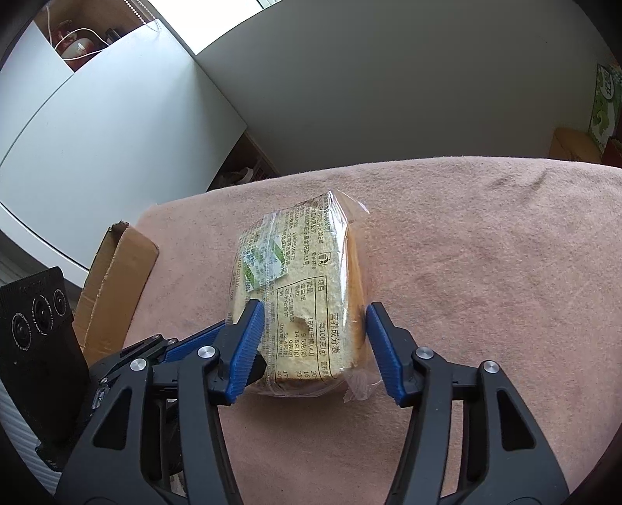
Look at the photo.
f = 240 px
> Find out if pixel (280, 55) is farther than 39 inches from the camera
no
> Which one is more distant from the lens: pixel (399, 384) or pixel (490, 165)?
pixel (490, 165)
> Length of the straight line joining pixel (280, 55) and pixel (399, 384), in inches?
about 26.3 inches
